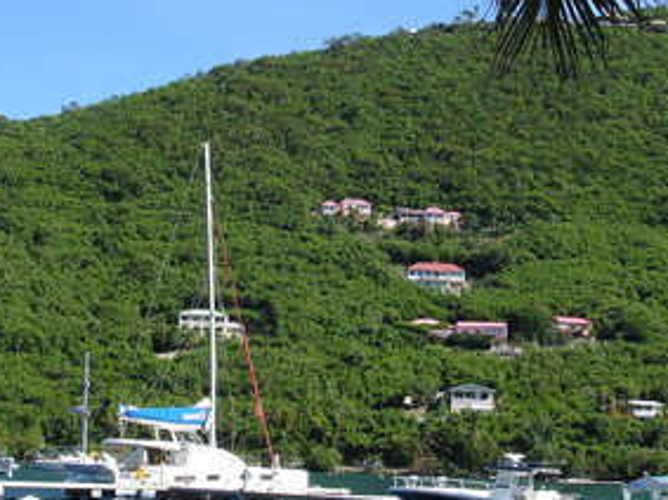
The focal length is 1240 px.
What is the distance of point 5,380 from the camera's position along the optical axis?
7445cm

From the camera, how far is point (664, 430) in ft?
233

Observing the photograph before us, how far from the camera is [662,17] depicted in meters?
3.30

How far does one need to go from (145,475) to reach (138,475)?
0.34 m

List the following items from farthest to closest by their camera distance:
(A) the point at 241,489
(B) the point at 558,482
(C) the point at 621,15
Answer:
1. (B) the point at 558,482
2. (A) the point at 241,489
3. (C) the point at 621,15

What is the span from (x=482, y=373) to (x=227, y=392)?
1659 cm

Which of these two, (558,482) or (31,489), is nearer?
(31,489)

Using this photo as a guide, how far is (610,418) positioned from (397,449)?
1246 cm

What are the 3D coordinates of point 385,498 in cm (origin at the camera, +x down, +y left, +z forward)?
(945, -196, 4740)

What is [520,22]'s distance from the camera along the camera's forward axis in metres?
3.05

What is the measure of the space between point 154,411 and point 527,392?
3385cm

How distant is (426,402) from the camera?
77.1 metres

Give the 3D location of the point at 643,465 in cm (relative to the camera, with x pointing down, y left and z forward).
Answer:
(1164, -1667, 6772)

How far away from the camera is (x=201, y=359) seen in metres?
76.9

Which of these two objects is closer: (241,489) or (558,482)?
(241,489)

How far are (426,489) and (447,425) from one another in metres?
31.1

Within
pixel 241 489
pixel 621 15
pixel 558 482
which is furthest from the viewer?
pixel 558 482

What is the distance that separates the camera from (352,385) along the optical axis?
77468 millimetres

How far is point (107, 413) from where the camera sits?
70448 mm

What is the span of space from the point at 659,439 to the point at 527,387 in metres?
11.1

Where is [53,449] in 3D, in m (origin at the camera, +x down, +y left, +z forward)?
(10.88, 15.33, 67.43)

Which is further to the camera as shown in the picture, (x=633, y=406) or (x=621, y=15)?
(x=633, y=406)

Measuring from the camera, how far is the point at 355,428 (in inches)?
2863
